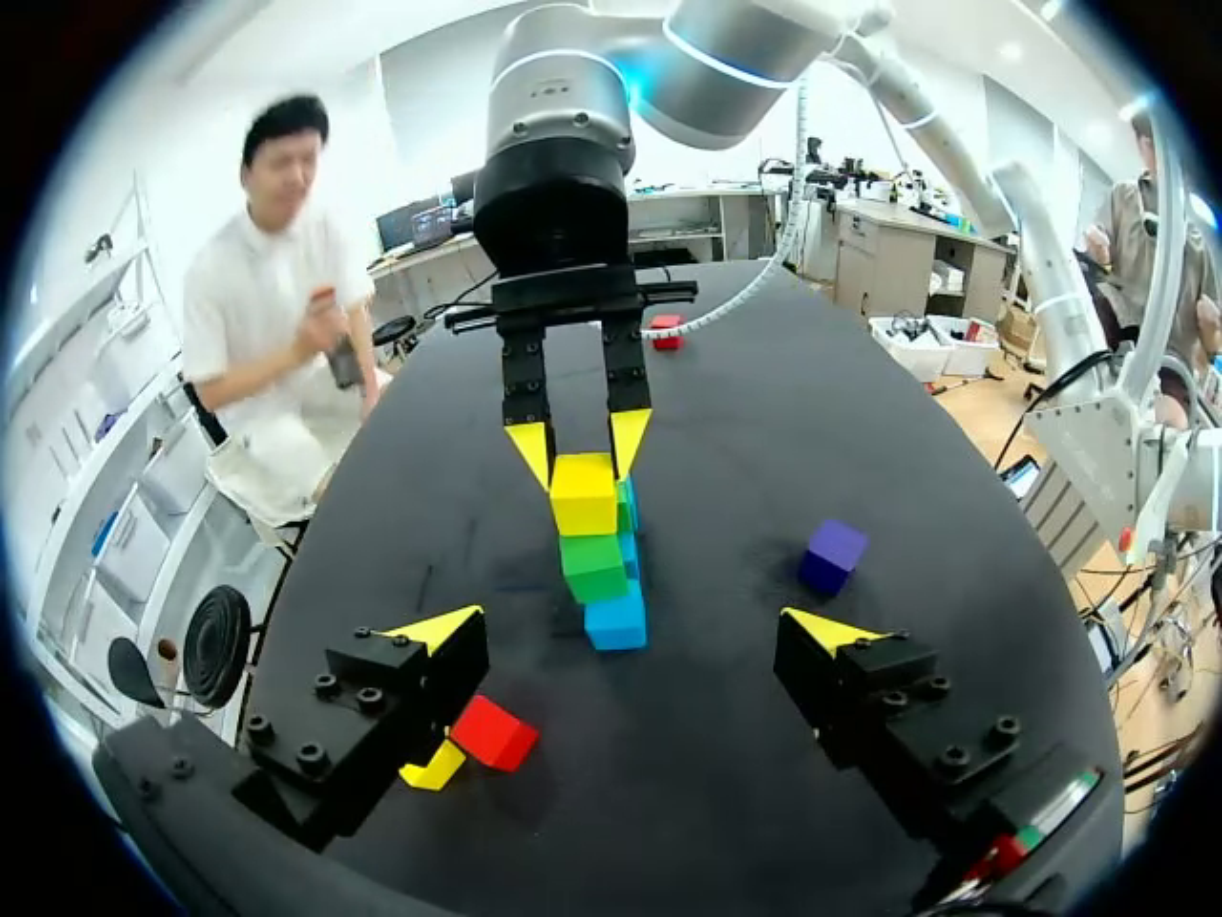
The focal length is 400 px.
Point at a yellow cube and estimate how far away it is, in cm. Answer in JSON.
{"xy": [583, 478], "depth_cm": 19.7}
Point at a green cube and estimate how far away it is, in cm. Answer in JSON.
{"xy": [592, 562], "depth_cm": 19.5}
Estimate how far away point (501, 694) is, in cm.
20.4
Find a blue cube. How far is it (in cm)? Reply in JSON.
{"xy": [617, 619], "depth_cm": 20.3}
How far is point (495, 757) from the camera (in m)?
0.152
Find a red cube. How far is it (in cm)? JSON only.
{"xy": [489, 734], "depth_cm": 16.2}
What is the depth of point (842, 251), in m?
1.705
